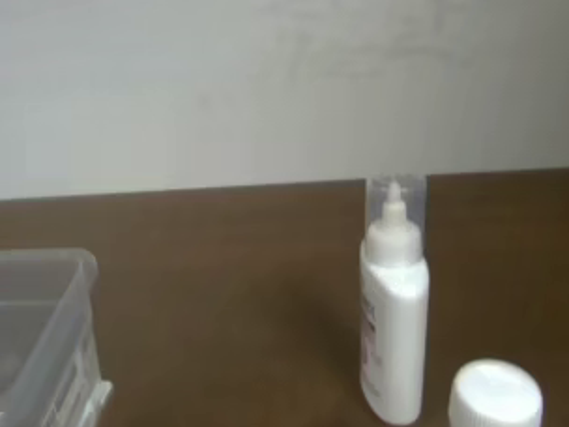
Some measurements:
Operator: In three-dimensional space, how far apart are pixel (244, 55) and pixel (566, 85)?
[A] 18 inches
[B] 9 inches
[C] 13 inches
Robot: [C]
Operator: Depth of pixel (566, 85) from the viewer?
[A] 24 inches
[B] 40 inches
Robot: [A]
Operator: Which is nearer in depth, pixel (6, 323) or pixel (431, 193)?
[A] pixel (431, 193)
[B] pixel (6, 323)
Robot: [B]
